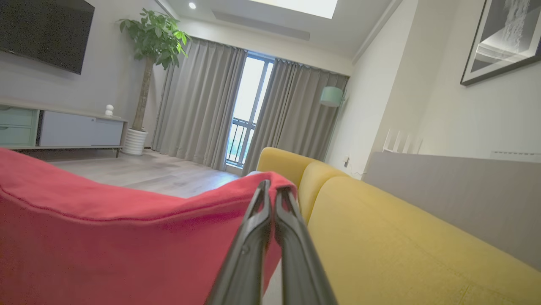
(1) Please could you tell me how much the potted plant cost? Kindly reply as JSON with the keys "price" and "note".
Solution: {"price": null, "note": "The price can't be told from the photo."}
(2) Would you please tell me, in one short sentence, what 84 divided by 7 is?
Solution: 84 divided by 7 is 12.
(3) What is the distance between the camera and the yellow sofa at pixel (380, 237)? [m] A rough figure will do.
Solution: 0.5 metres
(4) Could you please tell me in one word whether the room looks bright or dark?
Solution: Bright
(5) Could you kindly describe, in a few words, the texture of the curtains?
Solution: Vertical folds or pleats
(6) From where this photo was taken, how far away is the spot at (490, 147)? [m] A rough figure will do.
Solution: 0.8 metres
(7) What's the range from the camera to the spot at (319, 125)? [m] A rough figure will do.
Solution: 3.3 metres
